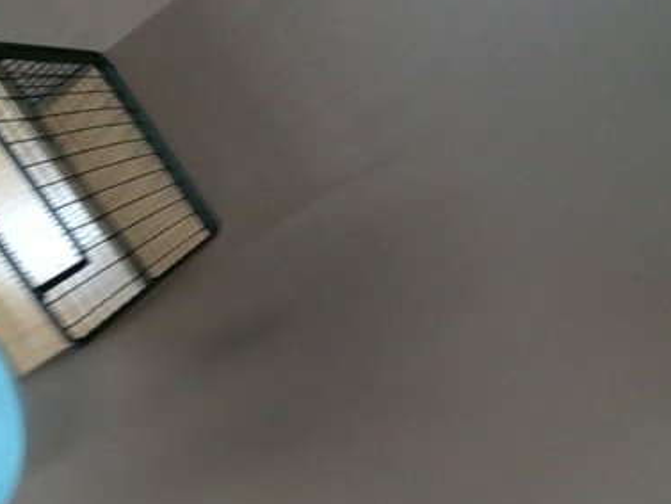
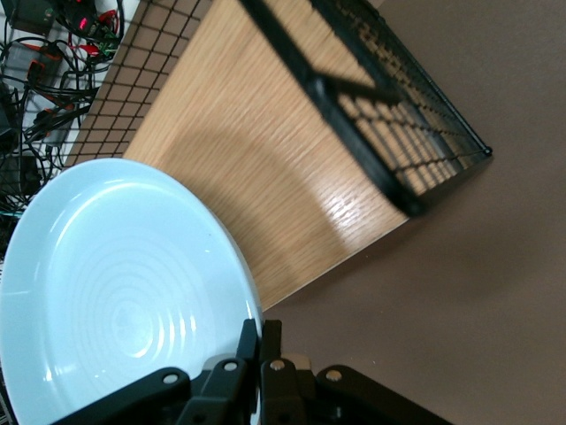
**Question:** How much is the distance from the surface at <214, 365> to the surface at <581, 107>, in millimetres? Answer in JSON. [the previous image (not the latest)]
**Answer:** {"estimate_mm": 333}

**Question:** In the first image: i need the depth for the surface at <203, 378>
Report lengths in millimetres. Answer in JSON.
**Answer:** {"estimate_mm": 556}

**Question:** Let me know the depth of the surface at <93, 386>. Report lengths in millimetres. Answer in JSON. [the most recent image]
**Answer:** {"estimate_mm": 185}

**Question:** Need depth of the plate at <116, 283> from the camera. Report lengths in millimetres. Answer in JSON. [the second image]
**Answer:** {"estimate_mm": 185}

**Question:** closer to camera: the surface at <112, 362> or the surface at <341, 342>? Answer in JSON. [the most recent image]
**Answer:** {"estimate": "surface at <112, 362>"}

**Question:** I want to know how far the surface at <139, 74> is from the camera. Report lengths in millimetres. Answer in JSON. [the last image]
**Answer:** {"estimate_mm": 471}

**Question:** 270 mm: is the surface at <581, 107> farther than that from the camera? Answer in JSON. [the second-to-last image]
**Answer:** {"estimate": true}

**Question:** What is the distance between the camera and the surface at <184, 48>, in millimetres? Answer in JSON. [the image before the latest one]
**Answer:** {"estimate_mm": 497}

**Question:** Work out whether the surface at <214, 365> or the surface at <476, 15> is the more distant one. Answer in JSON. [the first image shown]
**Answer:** {"estimate": "surface at <214, 365>"}

